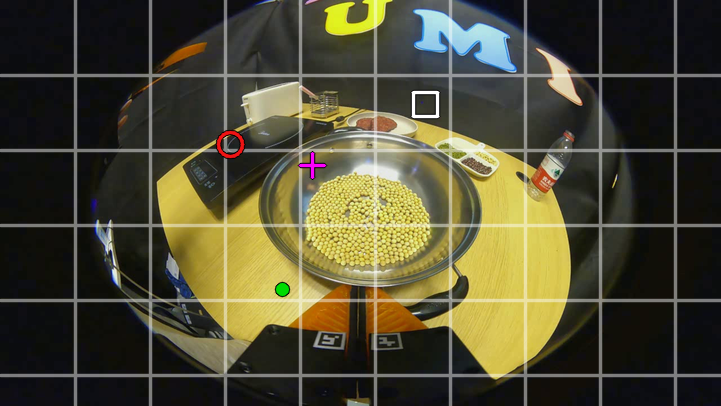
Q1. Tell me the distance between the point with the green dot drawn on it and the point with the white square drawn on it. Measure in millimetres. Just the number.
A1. 727

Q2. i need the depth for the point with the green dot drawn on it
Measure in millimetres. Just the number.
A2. 177

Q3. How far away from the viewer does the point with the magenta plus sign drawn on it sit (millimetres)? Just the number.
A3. 257

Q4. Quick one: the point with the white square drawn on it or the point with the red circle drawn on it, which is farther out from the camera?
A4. point with the white square drawn on it

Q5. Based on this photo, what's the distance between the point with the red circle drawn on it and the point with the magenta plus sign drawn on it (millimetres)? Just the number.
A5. 277

